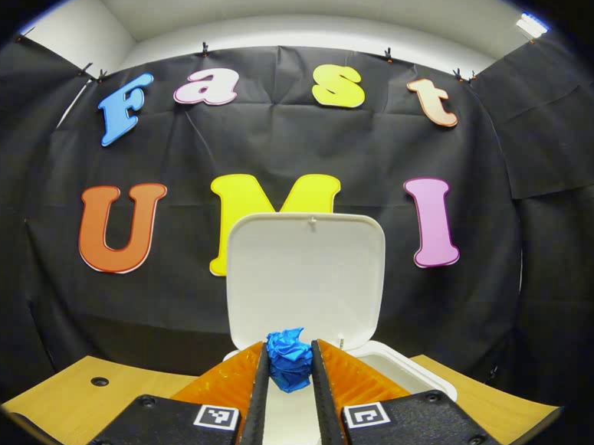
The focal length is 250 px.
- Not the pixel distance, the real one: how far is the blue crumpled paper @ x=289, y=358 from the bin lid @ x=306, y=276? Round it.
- 14 centimeters
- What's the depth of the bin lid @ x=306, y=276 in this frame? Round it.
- 26 centimeters
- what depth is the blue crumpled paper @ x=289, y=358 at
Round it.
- 12 centimeters
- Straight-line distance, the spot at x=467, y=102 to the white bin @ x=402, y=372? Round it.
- 105 centimeters
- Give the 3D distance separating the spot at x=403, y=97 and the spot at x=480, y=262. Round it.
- 70 centimeters
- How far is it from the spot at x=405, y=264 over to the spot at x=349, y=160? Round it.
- 37 centimeters
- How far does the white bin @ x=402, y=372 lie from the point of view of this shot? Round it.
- 18 centimeters
